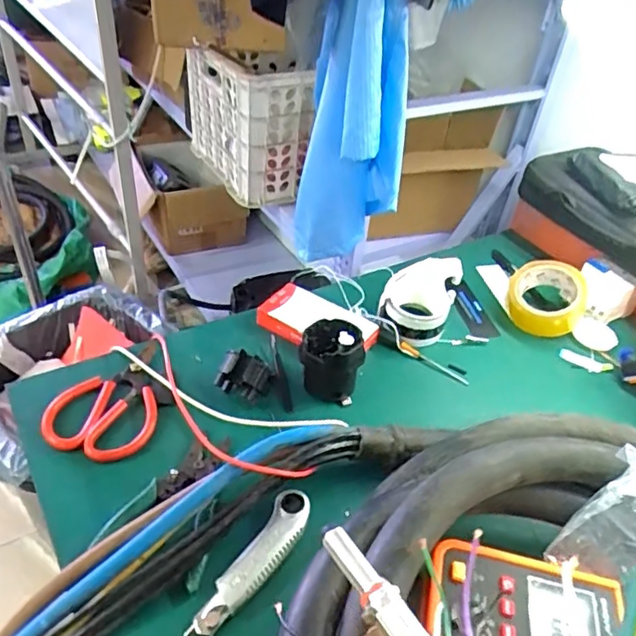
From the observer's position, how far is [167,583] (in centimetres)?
50.2

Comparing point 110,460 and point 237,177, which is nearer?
point 110,460

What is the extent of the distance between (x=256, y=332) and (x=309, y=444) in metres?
0.239

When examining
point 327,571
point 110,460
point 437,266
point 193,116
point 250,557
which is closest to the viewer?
point 327,571

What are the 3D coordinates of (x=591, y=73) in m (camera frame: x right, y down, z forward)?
(0.507, -0.452, 1.083)

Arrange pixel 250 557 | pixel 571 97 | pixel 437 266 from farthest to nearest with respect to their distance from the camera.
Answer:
pixel 571 97, pixel 437 266, pixel 250 557

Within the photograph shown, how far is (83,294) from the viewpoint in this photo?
1324mm

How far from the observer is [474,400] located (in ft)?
2.468

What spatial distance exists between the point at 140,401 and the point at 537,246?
28.15 inches

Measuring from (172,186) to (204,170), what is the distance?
31.3cm

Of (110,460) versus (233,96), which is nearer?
(110,460)

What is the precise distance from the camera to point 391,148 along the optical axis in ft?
2.531

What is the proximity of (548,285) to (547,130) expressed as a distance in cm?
41.8

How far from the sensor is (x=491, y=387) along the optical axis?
772mm

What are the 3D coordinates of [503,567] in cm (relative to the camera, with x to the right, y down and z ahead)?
(15.8, 21.2, 49.7)

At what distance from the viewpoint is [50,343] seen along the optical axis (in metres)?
1.279

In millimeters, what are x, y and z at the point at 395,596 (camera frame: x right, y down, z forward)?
(34, 121, 254)

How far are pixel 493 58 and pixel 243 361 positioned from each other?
1036 millimetres

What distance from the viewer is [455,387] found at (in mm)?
759

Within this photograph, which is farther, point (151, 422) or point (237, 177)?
point (237, 177)

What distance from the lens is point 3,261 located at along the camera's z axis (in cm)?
227.4

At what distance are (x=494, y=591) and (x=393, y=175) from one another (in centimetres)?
53.1

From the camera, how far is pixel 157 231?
2270 mm
